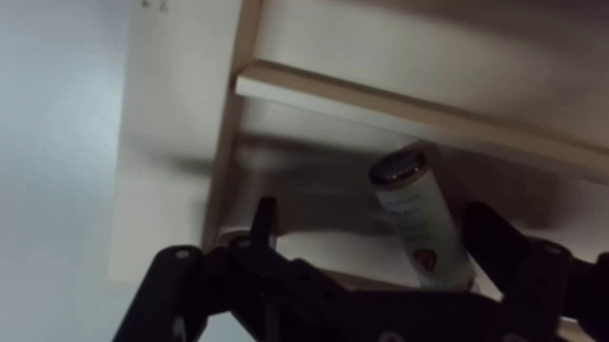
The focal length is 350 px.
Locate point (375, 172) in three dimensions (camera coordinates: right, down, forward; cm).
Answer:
(2.8, 0.0, 14.3)

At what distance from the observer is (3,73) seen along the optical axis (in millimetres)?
161

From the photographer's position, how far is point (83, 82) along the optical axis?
162 mm

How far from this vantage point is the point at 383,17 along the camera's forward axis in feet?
0.421

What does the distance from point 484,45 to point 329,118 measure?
0.211 feet

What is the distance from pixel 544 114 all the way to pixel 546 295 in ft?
0.280

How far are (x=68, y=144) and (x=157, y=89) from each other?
87 millimetres

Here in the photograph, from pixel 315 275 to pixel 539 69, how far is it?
4.67 inches

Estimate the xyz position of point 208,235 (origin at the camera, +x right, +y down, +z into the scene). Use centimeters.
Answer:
(-4.2, 2.7, 14.9)

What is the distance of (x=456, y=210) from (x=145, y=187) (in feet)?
0.436

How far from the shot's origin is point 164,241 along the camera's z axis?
14.2 centimetres

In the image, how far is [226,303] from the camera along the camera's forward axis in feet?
0.381

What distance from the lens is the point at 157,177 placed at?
0.432ft

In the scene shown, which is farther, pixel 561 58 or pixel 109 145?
pixel 109 145

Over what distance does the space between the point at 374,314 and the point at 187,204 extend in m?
0.087

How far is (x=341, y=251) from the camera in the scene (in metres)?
0.167

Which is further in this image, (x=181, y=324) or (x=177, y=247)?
(x=177, y=247)

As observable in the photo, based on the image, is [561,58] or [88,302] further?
[88,302]

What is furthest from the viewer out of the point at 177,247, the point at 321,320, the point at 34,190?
the point at 34,190

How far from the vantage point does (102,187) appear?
0.180m

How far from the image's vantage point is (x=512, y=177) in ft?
0.498

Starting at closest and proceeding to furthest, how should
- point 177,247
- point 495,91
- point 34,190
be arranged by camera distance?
point 177,247, point 495,91, point 34,190

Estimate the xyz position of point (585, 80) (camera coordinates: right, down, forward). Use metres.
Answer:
(0.109, -0.036, 0.136)
